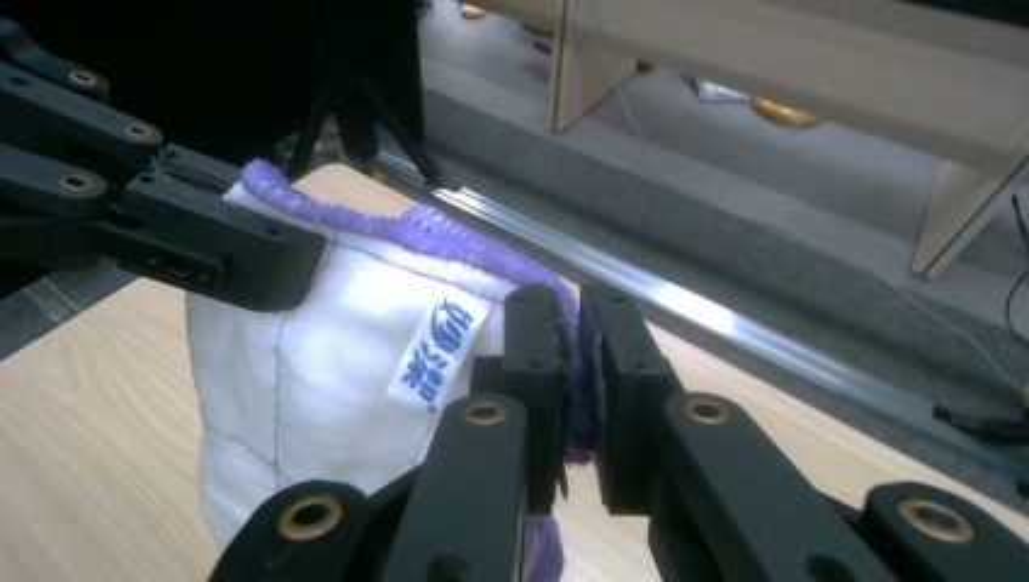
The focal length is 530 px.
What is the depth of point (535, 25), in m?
1.696
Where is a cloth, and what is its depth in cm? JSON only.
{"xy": [326, 379], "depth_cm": 13.4}
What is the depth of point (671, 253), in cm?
147.1
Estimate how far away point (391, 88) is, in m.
1.491
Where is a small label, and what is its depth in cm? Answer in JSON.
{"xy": [452, 321], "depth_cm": 12.6}
